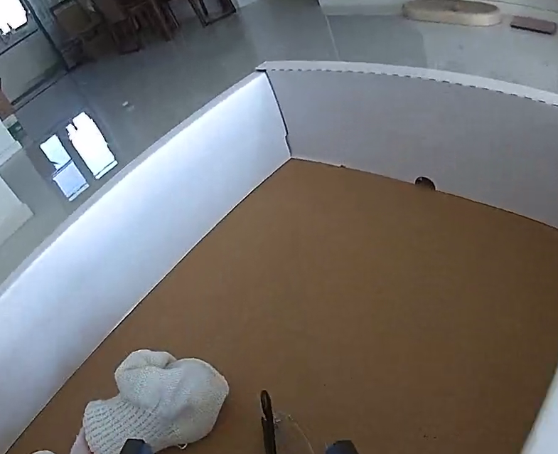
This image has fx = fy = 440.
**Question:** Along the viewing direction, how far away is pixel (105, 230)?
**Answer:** 12.6 in

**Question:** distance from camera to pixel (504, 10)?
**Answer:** 90.4 in

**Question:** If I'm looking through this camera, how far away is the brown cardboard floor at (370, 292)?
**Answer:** 11.0 in

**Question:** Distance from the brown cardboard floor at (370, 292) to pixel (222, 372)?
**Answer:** 4.3 in

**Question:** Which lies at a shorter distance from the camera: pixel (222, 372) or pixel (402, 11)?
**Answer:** pixel (222, 372)

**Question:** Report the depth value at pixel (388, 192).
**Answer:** 13.7 in

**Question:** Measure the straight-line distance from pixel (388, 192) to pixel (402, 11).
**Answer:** 110.2 in

